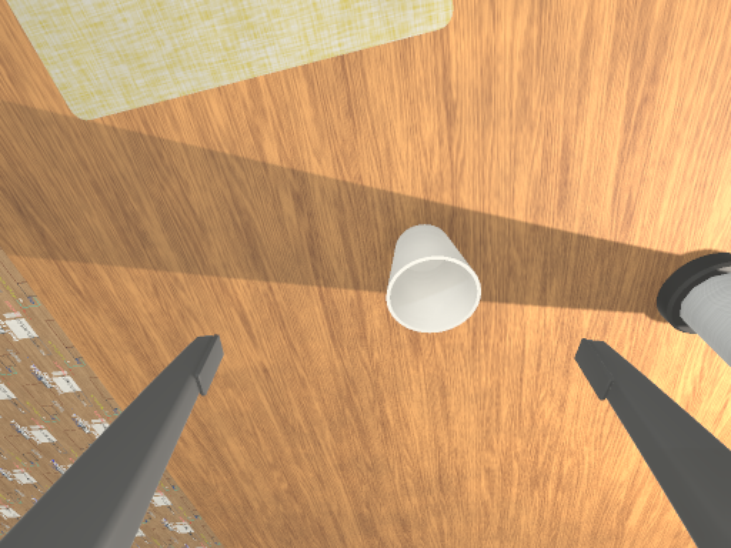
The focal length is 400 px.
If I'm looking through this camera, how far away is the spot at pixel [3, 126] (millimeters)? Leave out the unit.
335
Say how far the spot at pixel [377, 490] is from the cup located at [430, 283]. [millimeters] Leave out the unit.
410
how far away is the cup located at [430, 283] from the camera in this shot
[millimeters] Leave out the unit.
387
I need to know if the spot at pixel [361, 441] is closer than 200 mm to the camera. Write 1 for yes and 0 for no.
0
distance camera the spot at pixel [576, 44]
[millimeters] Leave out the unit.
297
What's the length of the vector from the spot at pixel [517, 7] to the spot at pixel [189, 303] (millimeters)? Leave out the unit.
403
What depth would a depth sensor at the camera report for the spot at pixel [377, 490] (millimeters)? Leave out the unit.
625
